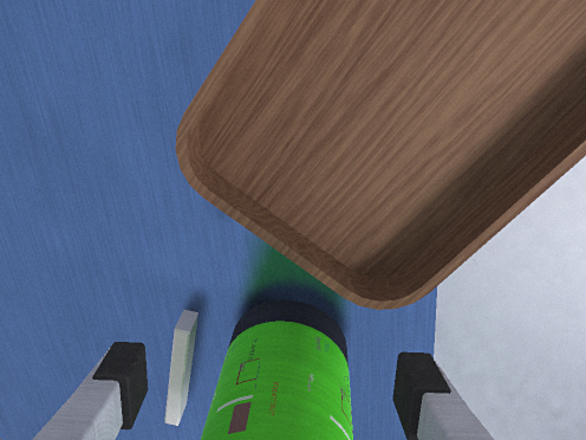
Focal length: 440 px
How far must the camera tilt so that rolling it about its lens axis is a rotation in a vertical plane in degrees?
About 65 deg.

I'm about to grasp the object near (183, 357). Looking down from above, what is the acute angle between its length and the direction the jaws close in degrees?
About 81 deg.

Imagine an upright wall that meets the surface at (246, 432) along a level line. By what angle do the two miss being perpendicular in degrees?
About 90 deg.

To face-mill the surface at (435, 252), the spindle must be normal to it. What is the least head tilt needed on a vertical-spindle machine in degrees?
About 89 deg.

